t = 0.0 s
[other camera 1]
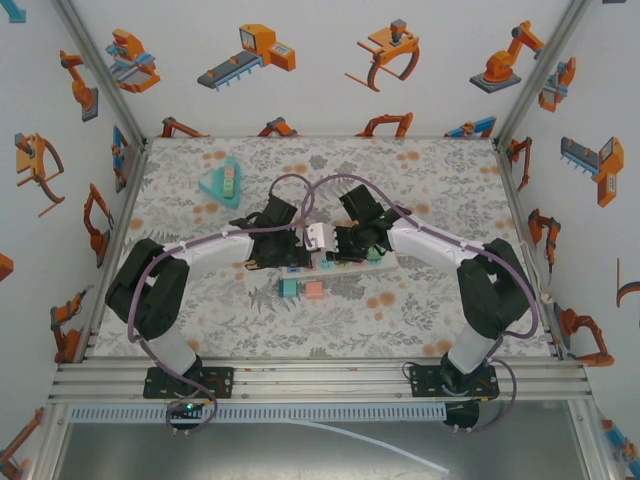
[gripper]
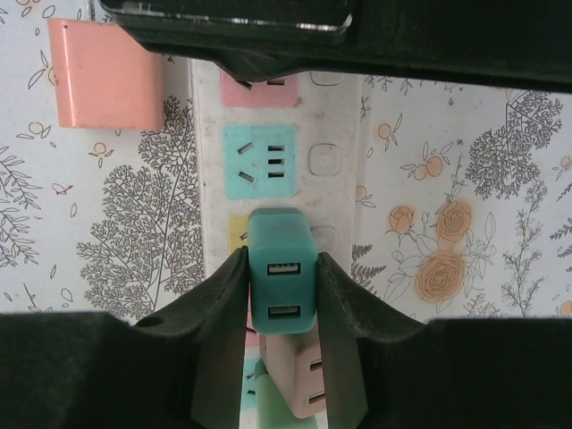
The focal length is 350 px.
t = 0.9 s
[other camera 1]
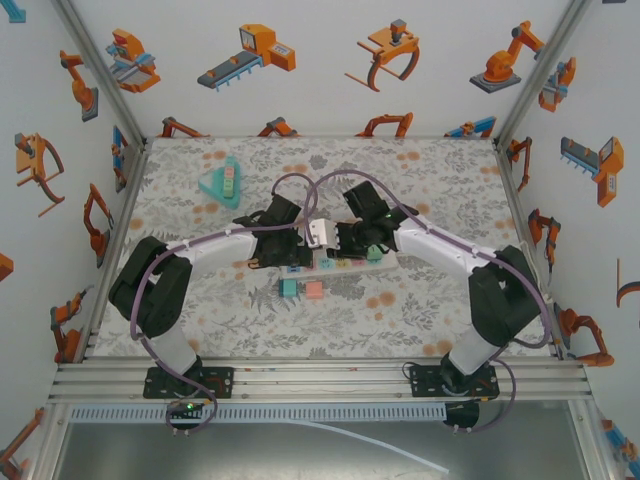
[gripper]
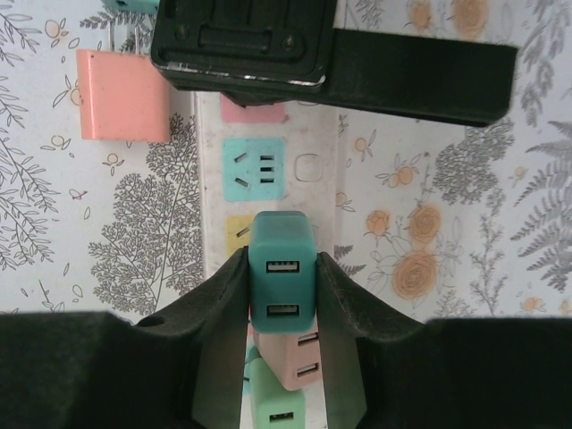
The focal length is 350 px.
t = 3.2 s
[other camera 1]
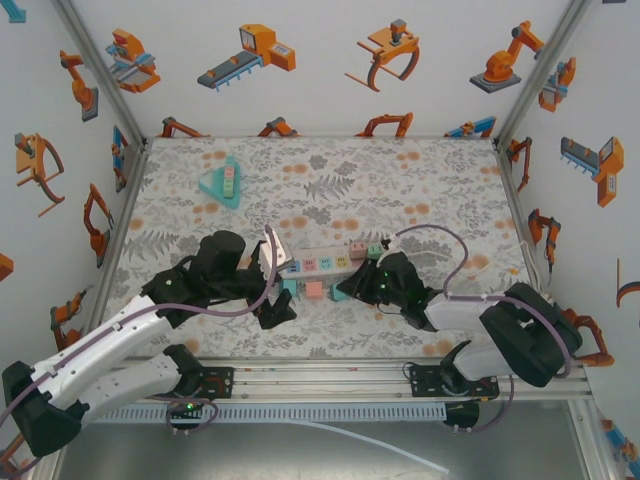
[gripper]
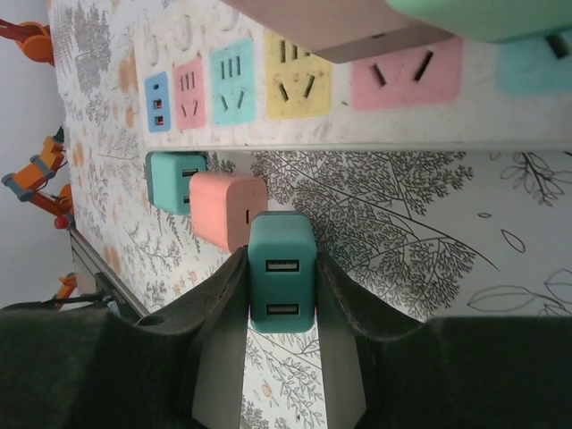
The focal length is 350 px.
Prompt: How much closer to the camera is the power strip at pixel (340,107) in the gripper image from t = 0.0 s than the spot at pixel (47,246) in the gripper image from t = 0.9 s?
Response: 1.5 inches

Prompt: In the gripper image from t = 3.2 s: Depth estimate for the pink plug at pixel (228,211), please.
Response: 7.2 inches

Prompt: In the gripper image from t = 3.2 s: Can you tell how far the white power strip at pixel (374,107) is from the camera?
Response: 4.1 inches

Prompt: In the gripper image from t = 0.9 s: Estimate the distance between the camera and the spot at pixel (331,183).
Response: 8.1 inches

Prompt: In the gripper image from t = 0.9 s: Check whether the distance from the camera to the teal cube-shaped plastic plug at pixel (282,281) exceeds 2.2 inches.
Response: yes

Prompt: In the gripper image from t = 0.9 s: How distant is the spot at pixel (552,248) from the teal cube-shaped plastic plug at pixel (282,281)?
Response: 11.5 inches

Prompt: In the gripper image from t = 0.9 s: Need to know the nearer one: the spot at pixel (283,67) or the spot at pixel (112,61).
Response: the spot at pixel (283,67)

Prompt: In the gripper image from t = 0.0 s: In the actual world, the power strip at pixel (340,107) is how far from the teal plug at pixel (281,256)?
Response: 3.1 inches

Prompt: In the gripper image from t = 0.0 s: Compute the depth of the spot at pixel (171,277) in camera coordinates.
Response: 8.0 inches

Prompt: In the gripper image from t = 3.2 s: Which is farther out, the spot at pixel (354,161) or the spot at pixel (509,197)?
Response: the spot at pixel (354,161)

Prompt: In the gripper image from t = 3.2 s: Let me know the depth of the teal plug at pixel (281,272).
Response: 5.2 inches

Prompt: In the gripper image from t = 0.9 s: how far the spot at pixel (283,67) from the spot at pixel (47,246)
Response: 7.2 inches

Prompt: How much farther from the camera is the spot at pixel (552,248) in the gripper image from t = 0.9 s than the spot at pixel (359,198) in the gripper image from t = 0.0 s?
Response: 3.6 inches

